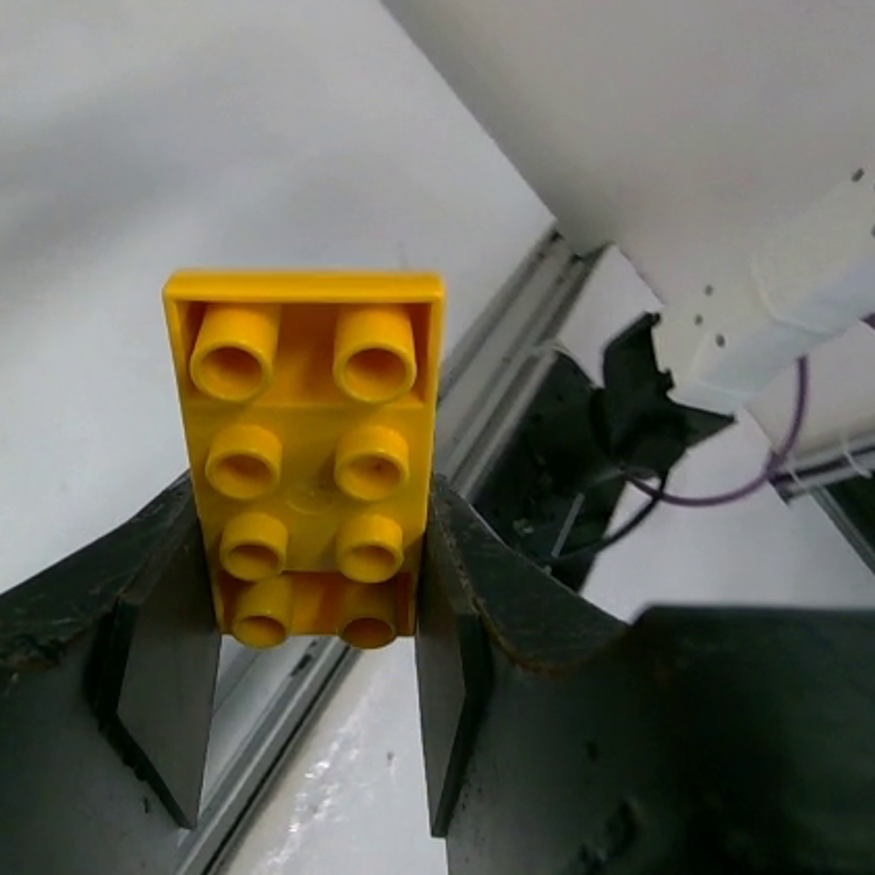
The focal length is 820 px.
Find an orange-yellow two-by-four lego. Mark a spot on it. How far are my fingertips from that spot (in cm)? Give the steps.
Where the fingertips would meet: pixel (319, 486), depth ≈ 14.9 cm
Orange-yellow two-by-four lego: pixel (307, 372), depth ≈ 10.1 cm
Forward = object depth - fingertip depth = 10.1 - 14.9 = -4.8 cm
Right of the fingertips ≈ 0.1 cm
Down from the fingertips ≈ -2.0 cm
Straight-line distance = sqrt(forward^2 + right^2 + down^2) = sqrt((-4.8)^2 + 0.1^2 + (-2.0)^2) = 5.2 cm
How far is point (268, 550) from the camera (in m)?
0.12
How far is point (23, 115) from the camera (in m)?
0.46
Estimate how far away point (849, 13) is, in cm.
60.9
